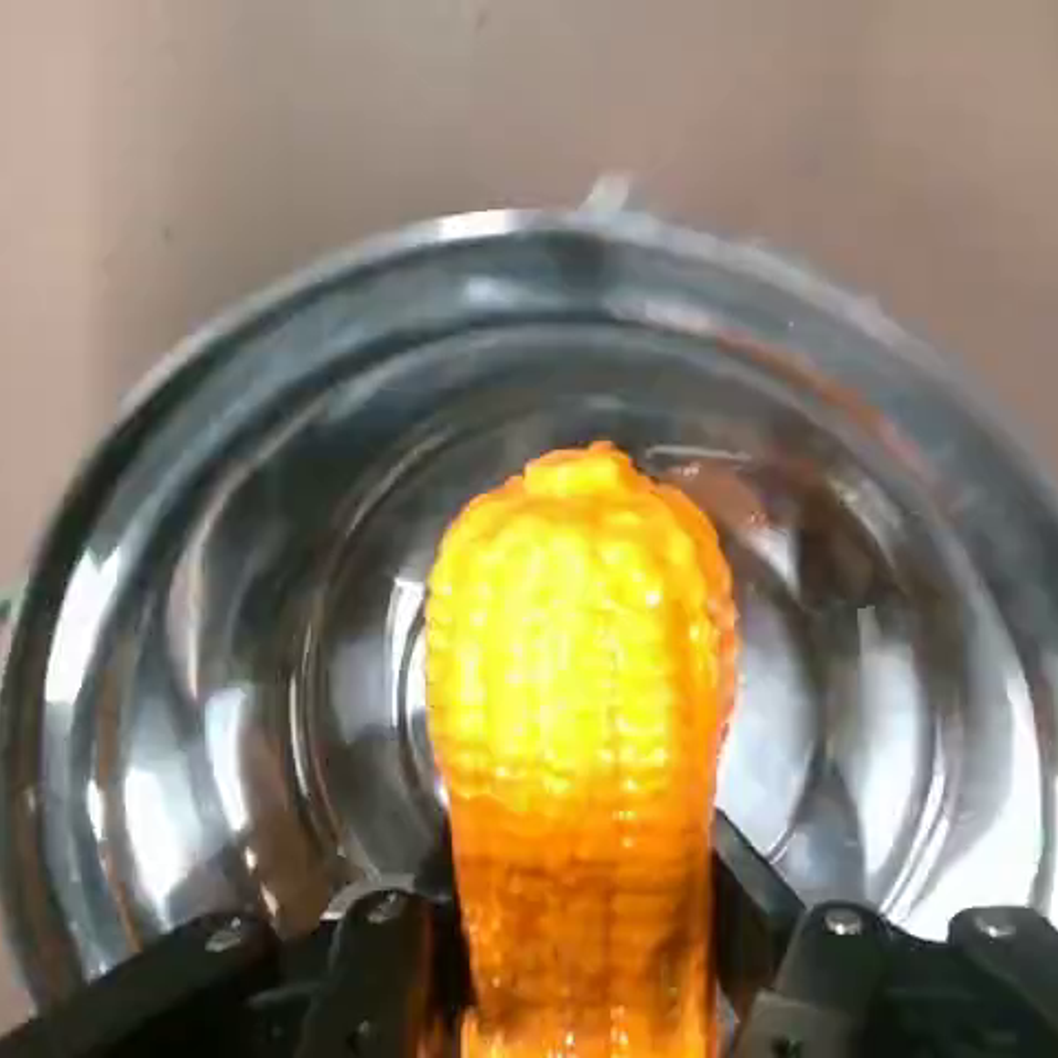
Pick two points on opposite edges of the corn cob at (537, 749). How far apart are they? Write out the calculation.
Real size ≈ 3.9 cm
Edges: (433, 749), (719, 749)
Size in the image = 719 − 433 = 286 px
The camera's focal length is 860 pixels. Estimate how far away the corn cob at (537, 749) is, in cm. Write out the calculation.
Distance = focal length × real size / size in the image = 860 × 3.9 / 286 = 11.7 cm
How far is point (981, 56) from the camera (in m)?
0.28
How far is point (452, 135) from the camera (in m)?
0.30
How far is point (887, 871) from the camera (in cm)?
22.8
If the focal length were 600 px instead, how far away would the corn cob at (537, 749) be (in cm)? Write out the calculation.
Distance = focal length × real size / size in the image = 600 × 3.9 / 286 = 8.2 cm
